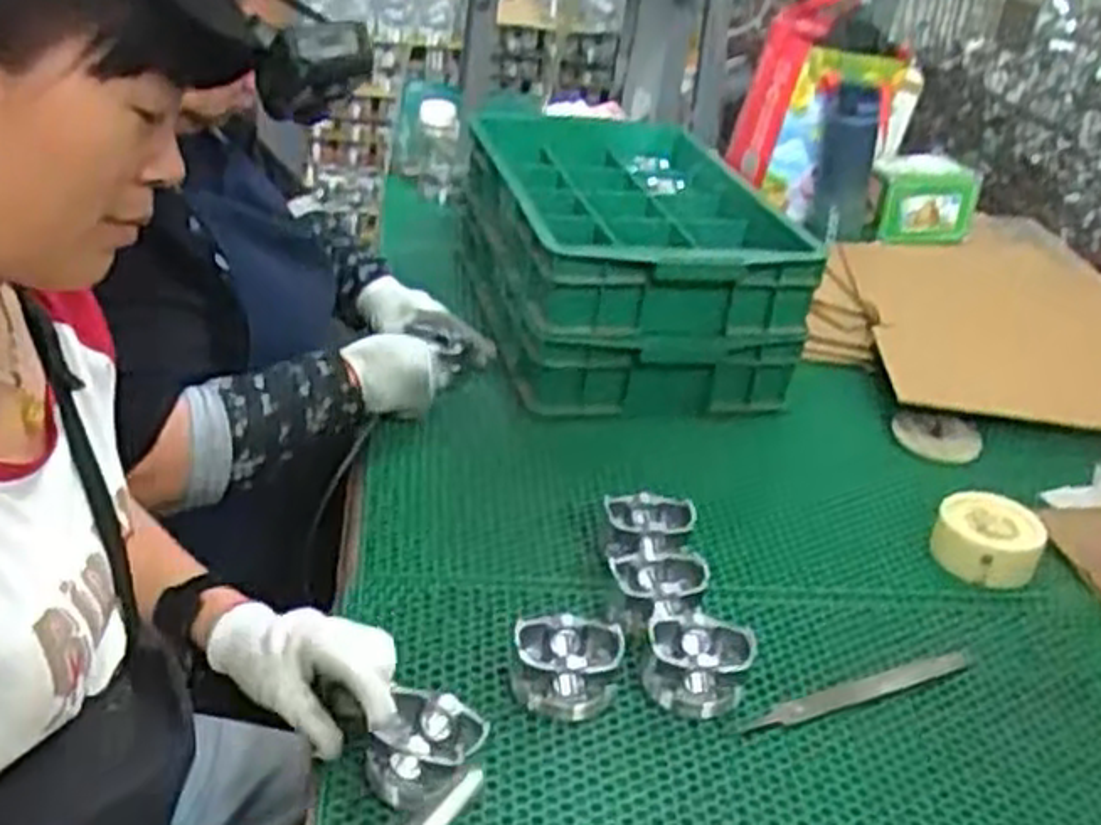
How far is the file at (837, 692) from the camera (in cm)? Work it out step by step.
Edge pixels: (736, 731), (969, 656)
Real size: about 19.7 cm
Size in pixels = sqrt((969 - 736)^2 + (731 - 656)^2) = 245 px
Focal length: about 1140 px
Distance = focal length * real size / size in pixels = 1140 * 19.7 / 245 = 91.7 cm
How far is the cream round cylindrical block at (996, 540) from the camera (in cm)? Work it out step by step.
Edge pixels: (928, 539), (1048, 538)
Real size: about 11.5 cm
Size in pixels = sqrt((1048 - 928)^2 + (539 - 538)^2) = 120 px
Distance = focal length * real size / size in pixels = 1140 * 11.5 / 120 = 109.2 cm
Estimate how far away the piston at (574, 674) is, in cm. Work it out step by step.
Edge pixels: (511, 667), (621, 667)
Real size: about 8.4 cm
Size in pixels = 621 - 511 = 110 px
Distance = focal length * real size / size in pixels = 1140 * 8.4 / 110 = 87.1 cm
